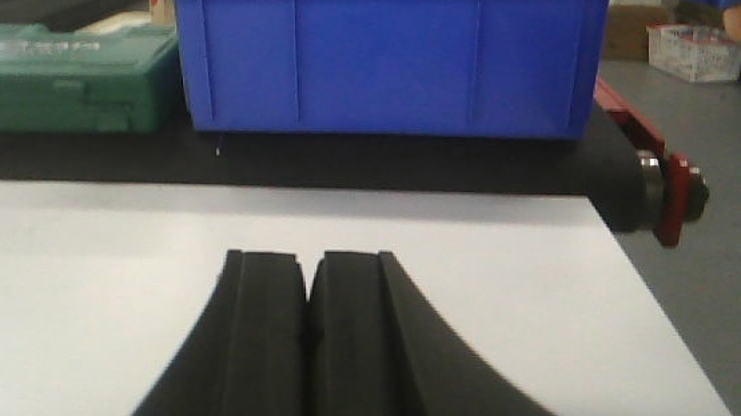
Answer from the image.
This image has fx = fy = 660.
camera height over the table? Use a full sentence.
The lens's height over the table is 30.6 cm.
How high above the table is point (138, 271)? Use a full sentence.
Relative to the table, the height of point (138, 271) is 0.0 cm.
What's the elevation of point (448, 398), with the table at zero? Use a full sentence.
Point (448, 398) is 25.0 cm above the table.
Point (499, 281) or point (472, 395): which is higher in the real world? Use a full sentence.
Of point (499, 281) and point (472, 395), point (472, 395) is higher.
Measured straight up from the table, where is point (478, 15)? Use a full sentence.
Relative to the table, the height of point (478, 15) is 18.2 cm.
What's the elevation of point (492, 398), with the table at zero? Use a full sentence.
Relative to the table, the height of point (492, 398) is 24.9 cm.
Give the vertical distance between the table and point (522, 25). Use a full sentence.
Measured up from the table, point (522, 25) is at 17.3 cm.
